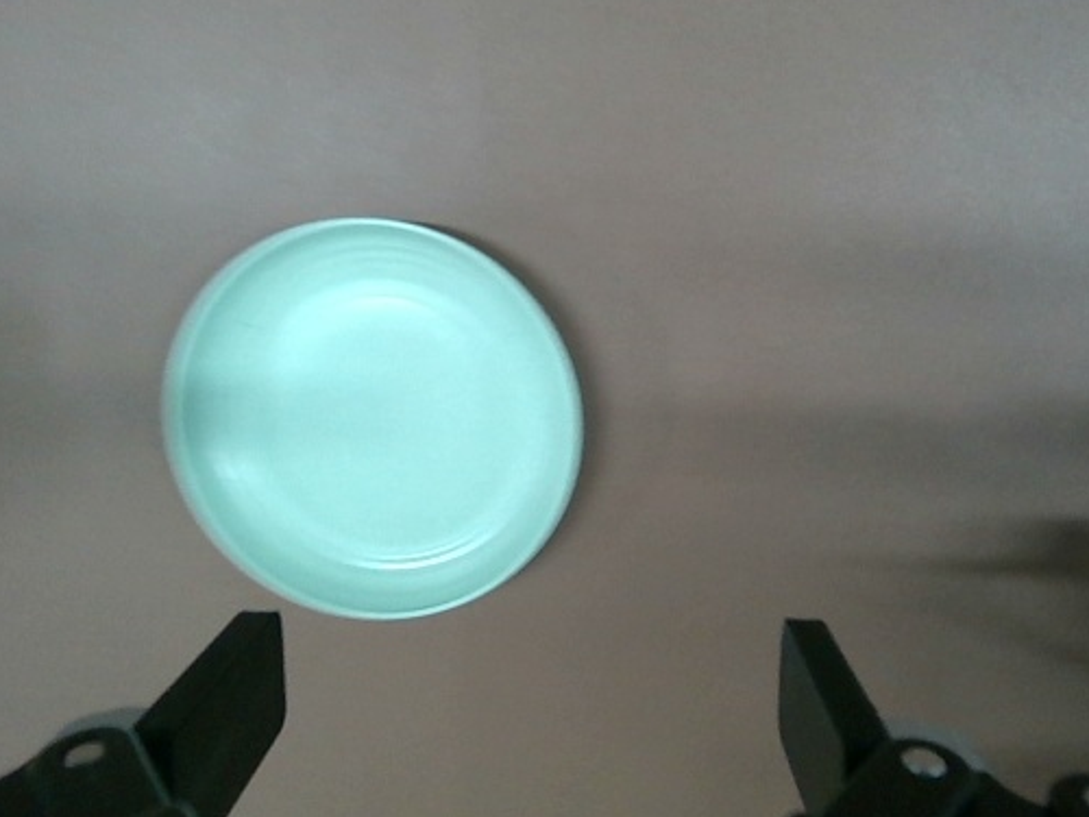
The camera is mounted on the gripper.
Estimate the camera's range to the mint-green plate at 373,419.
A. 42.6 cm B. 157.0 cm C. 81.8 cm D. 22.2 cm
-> A
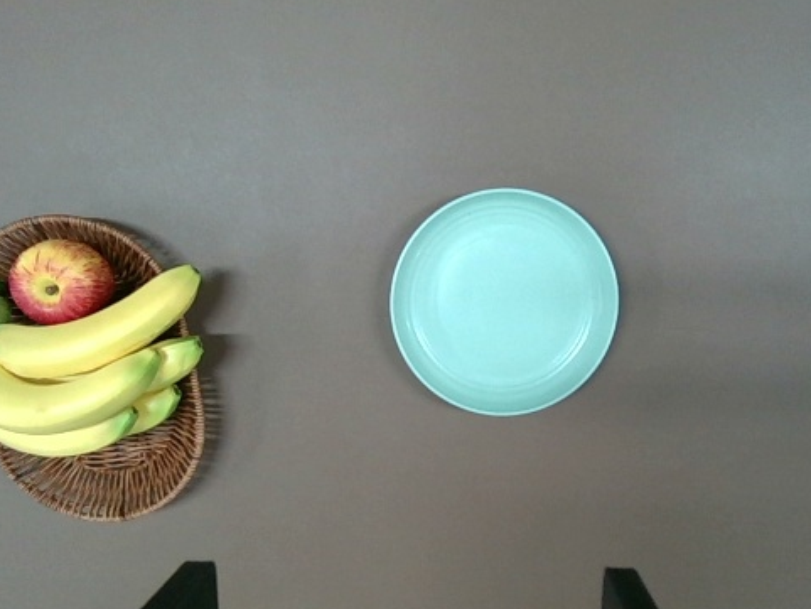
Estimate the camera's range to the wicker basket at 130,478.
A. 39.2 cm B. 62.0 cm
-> B
